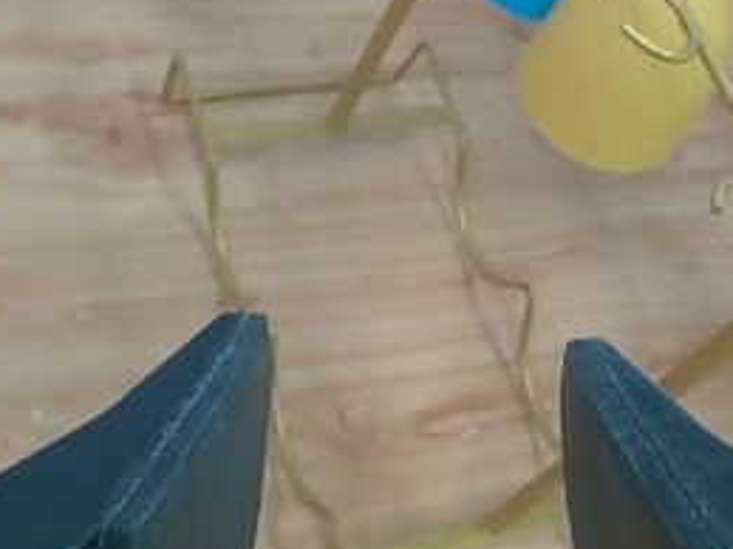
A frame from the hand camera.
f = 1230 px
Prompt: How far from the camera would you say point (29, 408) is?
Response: 58.6cm

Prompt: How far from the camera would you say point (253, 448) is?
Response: 14.0cm

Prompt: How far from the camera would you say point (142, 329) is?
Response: 61.9cm

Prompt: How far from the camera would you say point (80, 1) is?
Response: 70.6cm

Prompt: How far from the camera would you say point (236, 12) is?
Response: 73.8cm

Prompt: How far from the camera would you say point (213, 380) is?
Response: 12.2cm

